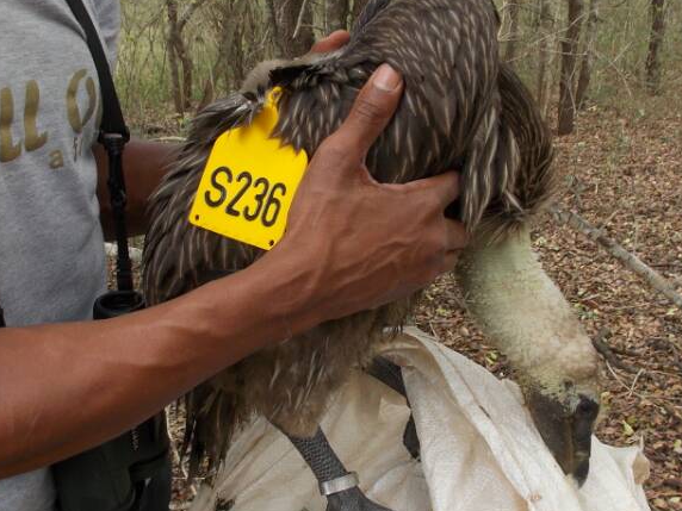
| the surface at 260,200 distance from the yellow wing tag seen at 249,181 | 0.8 inches |
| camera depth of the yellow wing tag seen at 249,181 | 28.7 inches |
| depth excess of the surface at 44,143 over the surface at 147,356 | 3.3 inches |
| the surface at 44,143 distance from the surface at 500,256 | 20.9 inches |
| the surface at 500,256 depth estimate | 38.0 inches |
